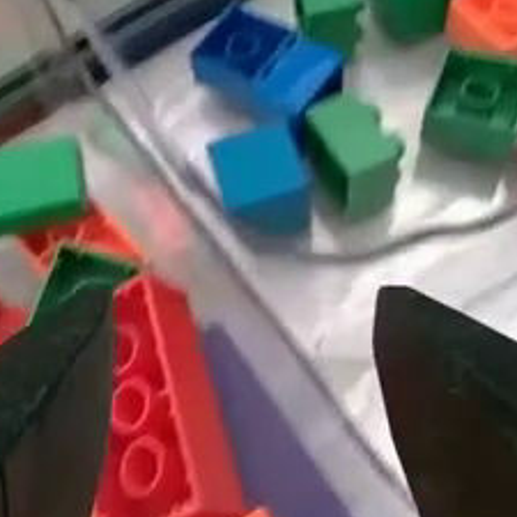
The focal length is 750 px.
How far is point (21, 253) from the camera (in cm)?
28.1
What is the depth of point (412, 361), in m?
0.09
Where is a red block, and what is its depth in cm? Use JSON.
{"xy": [166, 502], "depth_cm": 17.4}
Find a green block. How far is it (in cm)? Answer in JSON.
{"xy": [8, 189], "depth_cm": 26.4}
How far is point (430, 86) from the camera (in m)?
0.30
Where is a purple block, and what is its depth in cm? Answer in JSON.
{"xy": [283, 483], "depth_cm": 18.8}
